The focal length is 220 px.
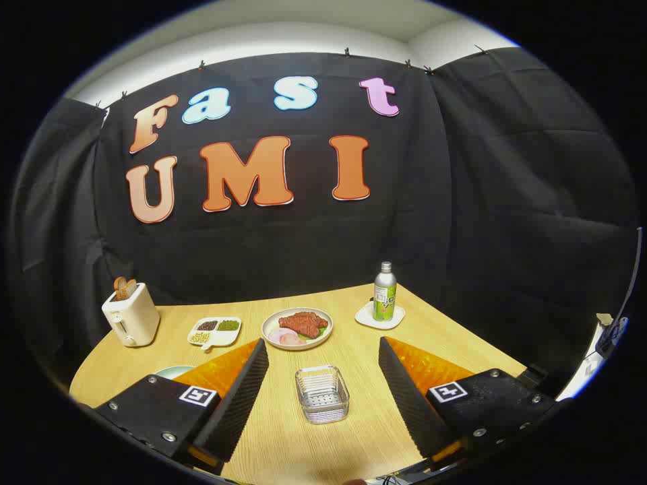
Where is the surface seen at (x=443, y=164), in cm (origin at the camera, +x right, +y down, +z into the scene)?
(52.6, -40.0, 81.8)

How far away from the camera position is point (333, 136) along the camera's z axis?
0.74 meters

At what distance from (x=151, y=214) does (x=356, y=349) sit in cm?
86.9

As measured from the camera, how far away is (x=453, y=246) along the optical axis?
2.854 feet

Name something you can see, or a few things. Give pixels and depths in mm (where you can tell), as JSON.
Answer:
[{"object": "wire cutlery holder", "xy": [322, 394]}, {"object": "pale plate", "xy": [174, 370], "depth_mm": 322}, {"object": "white coaster", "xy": [386, 325], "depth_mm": 537}, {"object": "wooden table", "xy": [357, 377], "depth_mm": 358}]

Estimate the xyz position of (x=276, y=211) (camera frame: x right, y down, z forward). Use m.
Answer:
(-0.165, -0.128, 0.762)

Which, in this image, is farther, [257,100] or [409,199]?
[409,199]

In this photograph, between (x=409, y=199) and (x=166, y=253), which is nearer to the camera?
(x=166, y=253)

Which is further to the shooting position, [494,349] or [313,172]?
[313,172]

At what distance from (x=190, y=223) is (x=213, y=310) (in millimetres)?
376

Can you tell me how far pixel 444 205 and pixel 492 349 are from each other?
2.351ft

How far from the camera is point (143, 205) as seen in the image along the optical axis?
0.63 meters

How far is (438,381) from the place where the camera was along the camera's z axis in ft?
0.24

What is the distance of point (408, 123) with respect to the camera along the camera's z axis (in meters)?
0.79

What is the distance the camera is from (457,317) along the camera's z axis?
2.771 feet

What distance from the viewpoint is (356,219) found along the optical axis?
833mm

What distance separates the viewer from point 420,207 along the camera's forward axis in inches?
33.87

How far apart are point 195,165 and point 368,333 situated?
0.84 metres
